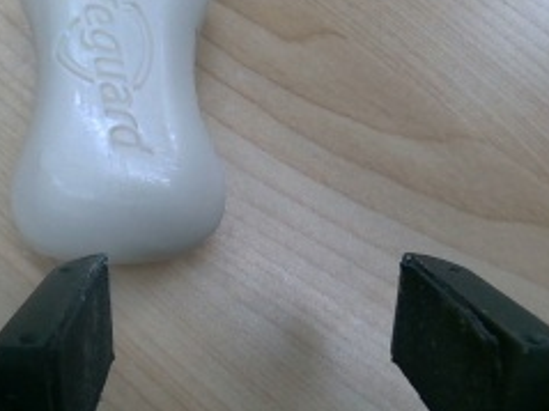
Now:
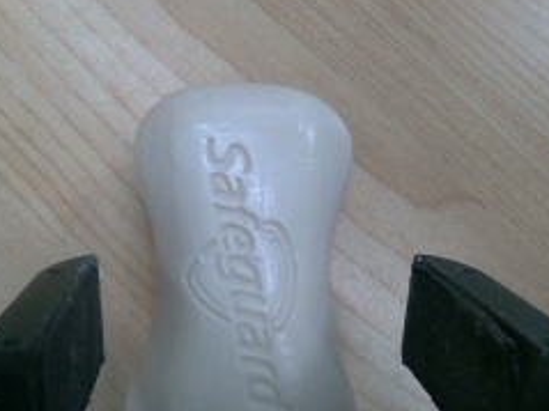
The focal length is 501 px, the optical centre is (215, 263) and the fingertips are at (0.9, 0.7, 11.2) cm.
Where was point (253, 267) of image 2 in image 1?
[113, 38]
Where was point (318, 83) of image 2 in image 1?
out of view
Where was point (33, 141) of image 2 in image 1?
out of view
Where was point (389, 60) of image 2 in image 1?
out of view
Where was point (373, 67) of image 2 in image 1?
out of view
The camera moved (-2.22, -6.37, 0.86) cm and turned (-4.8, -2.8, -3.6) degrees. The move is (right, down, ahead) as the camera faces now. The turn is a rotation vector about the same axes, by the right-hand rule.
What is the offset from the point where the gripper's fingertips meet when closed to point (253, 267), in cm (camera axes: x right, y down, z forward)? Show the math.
In image 1: (113, 38)
Lens distortion: small
With the camera's turn undone = (113, 38) rotated by (4.8, 2.8, 3.6) degrees = (151, -18)
Shift in y = -18 - 267 = -285 px
Pixels from centre = -18 - 263 = -281 px
Depth = (focal length * move down - pixels from centre * move ahead) / shift = (501 * (-6.37) - (-281) * 0.86) / (-285) = (-3191.37 - (-241.66)) / (-285) = -2949.71 / (-285) = 10.3 cm
Right of the camera = (x - centre x) * depth / focal length = (253 - 215) * 10.3 / 501 = 0.8 cm
Down from the camera = (y - centre y) * depth / focal length = (267 - 263) * 10.3 / 501 = 0.1 cm
From the fingertips = (right, down, depth) - fingertips = (0.8, 0.1, 10.3) - (0.9, 0.7, 11.2) = (-0.1, -0.6, -0.9) cm
If I closed now, would that point be between the fingertips? yes
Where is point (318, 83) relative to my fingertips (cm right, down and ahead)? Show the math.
In image 1: out of view, so can't triangulate
Depth ≈ 14.0 cm
Right of the camera = (x - centre x) * depth / focal length = (318 - 215) * 14.0 / 501 = 2.9 cm
Down from the camera = (y - centre y) * depth / focal length = (83 - 263) * 14.0 / 501 = -5.0 cm
From the fingertips = (right, down, depth) - fingertips = (2.9, -5.0, 14.0) - (0.9, 0.7, 11.2) = (2.0, -5.7, 2.8) cm
If I closed now, would that point be between the fingertips? no
